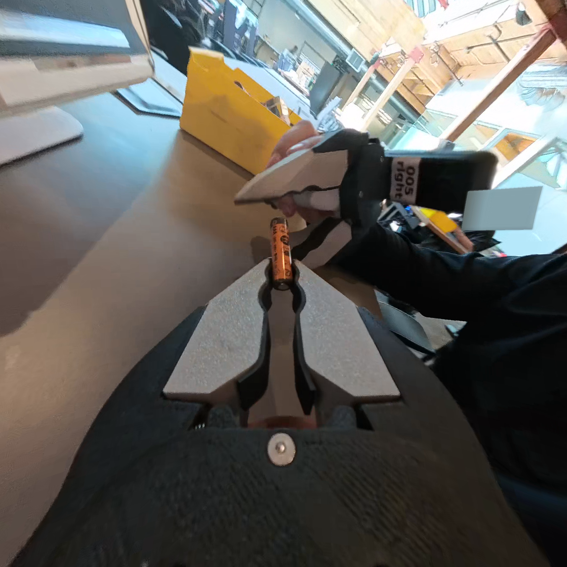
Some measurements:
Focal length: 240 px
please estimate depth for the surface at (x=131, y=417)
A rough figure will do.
~6 cm.
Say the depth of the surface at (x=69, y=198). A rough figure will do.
~19 cm.
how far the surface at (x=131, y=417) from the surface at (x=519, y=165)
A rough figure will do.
~559 cm.
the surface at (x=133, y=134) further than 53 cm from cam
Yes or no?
No.
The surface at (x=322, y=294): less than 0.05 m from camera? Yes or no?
No.
